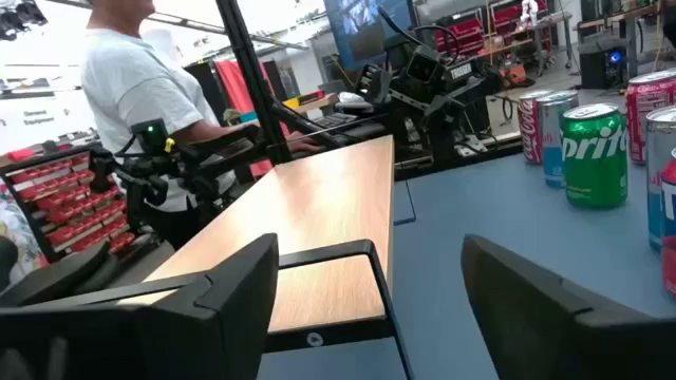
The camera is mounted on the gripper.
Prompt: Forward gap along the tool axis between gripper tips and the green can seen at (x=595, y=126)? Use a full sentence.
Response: Along where the gripper points, the separation between its tips and the green can seen at (x=595, y=126) is 30.0 cm.

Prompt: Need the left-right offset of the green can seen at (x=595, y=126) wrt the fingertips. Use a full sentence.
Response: Measured left/right from the fingertips, the green can seen at (x=595, y=126) sits 28.3 cm right.

